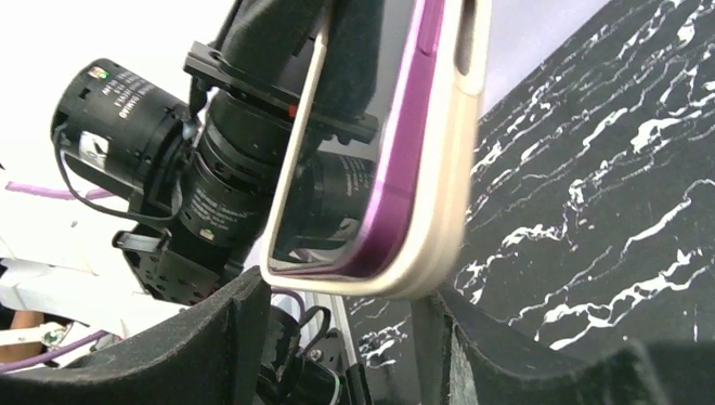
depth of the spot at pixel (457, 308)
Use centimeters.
10 centimeters.
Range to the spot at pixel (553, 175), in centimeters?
47 centimeters.
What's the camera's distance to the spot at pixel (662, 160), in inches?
15 inches.
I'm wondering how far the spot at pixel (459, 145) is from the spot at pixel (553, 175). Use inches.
17 inches.
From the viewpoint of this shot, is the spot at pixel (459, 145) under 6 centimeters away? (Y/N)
N.
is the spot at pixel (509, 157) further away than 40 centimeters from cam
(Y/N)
Y.
